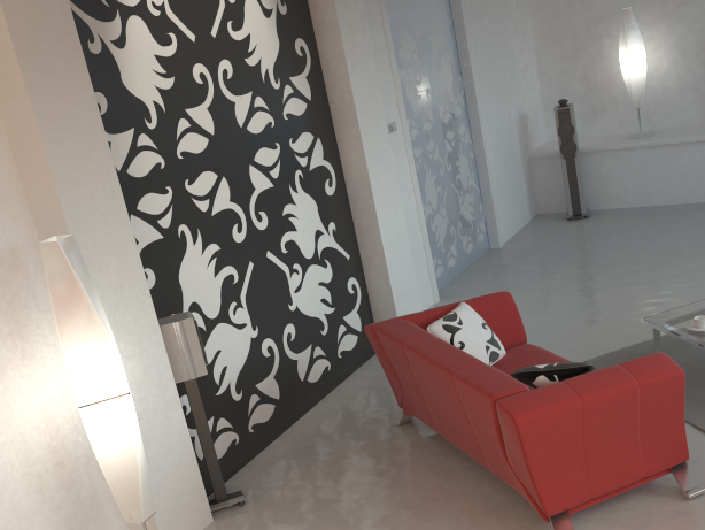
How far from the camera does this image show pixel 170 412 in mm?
5252

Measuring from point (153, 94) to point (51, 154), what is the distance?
3.40 feet

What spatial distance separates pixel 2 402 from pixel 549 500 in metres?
2.49

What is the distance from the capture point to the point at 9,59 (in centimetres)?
456

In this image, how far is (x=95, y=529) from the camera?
503 centimetres

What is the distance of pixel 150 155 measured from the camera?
18.2 feet

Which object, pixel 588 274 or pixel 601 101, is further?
pixel 601 101

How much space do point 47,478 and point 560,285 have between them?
15.3 ft

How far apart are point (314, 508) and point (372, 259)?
2.40 metres

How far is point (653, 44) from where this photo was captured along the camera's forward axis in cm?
1012

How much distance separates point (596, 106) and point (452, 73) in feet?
7.22

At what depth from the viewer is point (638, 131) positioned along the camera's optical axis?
34.1ft

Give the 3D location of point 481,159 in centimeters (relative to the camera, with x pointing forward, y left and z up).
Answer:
(945, -120, 98)

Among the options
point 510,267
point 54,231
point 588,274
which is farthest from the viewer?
point 510,267

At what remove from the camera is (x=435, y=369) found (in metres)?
5.05

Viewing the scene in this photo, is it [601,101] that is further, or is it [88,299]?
[601,101]

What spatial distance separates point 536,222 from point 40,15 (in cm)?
653

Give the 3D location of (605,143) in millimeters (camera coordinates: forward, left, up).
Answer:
(10157, -2535, 1217)

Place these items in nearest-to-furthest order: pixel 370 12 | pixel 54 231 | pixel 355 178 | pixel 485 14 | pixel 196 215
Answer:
pixel 54 231, pixel 196 215, pixel 355 178, pixel 370 12, pixel 485 14

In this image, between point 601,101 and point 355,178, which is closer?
point 355,178

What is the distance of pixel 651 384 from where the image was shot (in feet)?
15.0

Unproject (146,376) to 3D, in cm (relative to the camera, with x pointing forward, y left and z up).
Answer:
(511, 102, -56)

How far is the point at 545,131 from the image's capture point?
35.8ft
